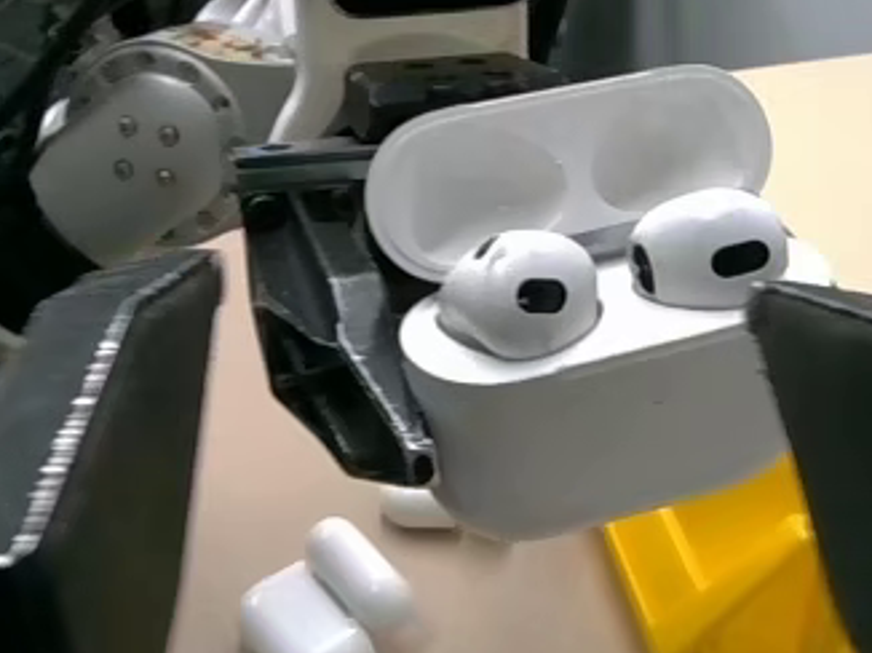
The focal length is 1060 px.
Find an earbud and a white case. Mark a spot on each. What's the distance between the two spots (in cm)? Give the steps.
Earbud: at (520, 298), depth ≈ 11.9 cm
White case: at (651, 413), depth ≈ 12.4 cm
Gap across the image ≈ 2.1 cm
Depth gap = 12.4 - 11.9 = 0.5 cm
Straight-line distance = √(gap across the image² + depth gap²) = √(2.1² + 0.5²) = 2.2 cm
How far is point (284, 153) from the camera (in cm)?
18.1
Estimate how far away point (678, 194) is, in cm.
13.9
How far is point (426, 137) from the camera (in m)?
0.137
